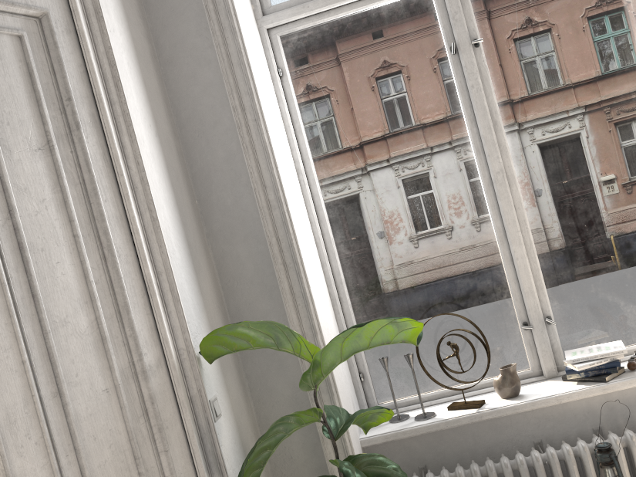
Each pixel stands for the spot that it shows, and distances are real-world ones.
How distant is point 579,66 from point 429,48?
0.67m

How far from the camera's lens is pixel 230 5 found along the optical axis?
9.05 feet

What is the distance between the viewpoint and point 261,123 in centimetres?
275

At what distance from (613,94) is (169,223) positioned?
2039 mm

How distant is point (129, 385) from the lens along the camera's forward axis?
1.98 m

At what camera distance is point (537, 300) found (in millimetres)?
3087

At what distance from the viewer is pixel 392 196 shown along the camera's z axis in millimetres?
3205

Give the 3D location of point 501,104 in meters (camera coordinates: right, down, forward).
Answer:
(0.84, -0.61, 3.13)

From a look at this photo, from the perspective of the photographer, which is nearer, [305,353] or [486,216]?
[305,353]

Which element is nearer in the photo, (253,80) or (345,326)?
(253,80)

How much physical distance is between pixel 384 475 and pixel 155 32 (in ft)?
6.33

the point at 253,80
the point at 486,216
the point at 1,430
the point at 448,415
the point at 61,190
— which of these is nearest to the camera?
the point at 1,430

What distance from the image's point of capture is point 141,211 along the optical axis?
216cm

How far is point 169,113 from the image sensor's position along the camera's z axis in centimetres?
278

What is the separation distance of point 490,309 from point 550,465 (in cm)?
73

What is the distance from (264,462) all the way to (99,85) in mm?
1292

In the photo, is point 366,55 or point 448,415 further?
point 366,55

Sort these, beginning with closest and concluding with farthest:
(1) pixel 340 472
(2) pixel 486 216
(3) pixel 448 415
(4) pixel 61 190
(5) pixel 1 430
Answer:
(5) pixel 1 430
(4) pixel 61 190
(1) pixel 340 472
(3) pixel 448 415
(2) pixel 486 216

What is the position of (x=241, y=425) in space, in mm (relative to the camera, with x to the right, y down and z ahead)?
(-293, 718, 2610)

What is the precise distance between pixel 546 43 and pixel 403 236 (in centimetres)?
108

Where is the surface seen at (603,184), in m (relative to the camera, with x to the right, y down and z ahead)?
(1.28, -0.24, 3.08)

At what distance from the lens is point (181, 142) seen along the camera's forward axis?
9.21ft

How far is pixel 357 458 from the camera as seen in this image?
223 centimetres
